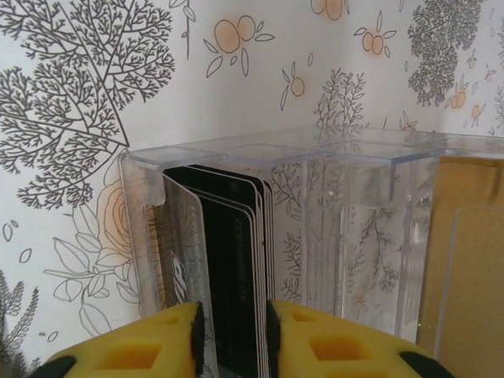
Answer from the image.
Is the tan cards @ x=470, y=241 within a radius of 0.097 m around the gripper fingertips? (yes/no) Yes.
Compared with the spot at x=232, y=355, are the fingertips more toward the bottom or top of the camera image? Top.
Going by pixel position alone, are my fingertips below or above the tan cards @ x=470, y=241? Below.
